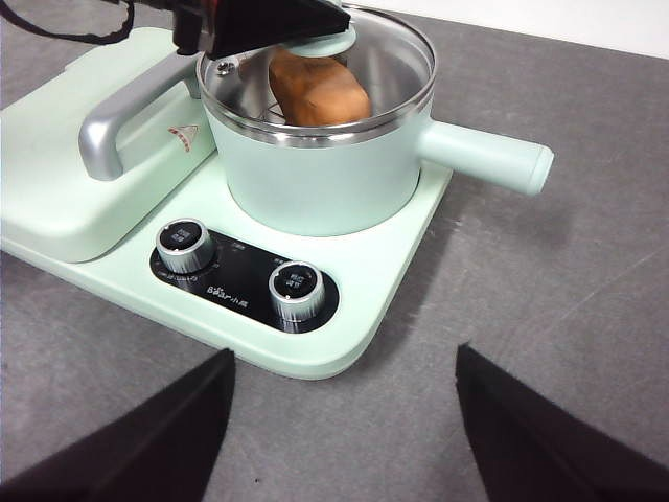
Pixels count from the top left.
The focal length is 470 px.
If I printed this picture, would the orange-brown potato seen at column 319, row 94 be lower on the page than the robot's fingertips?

no

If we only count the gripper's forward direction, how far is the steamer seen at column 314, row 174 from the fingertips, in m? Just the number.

0.184

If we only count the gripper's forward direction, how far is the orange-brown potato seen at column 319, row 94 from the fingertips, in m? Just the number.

0.223

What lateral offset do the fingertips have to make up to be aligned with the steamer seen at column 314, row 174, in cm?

left by 1.8

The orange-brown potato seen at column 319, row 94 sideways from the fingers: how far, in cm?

left by 1.6

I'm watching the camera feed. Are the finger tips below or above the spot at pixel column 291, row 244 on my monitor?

below

